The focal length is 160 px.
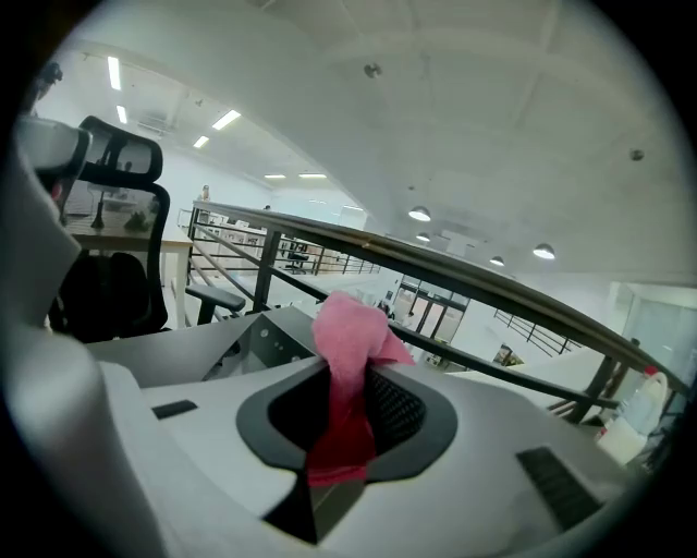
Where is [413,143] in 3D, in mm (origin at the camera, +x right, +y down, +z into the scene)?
(1308, -2726, 2712)

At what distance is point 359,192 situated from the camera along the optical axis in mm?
3855

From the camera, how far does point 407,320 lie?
7.251 meters

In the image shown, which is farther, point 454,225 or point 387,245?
point 454,225

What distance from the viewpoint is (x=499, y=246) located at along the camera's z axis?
4497 millimetres

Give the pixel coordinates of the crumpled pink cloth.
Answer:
(352,337)

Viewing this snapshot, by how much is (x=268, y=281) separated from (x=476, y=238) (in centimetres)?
647.4

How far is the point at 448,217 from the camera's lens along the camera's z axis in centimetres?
506.4

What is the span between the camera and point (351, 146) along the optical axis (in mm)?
2731

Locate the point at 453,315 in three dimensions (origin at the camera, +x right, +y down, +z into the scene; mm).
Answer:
(4708, 1811, 6612)

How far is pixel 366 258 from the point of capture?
470 mm

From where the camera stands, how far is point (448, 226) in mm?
5312

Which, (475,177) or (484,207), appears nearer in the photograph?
(475,177)

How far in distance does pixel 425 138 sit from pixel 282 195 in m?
6.062

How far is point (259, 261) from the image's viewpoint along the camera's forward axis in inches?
27.60

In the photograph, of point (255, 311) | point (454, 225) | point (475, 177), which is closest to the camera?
point (255, 311)

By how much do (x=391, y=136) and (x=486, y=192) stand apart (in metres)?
2.601

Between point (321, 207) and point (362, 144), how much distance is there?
3.321 metres
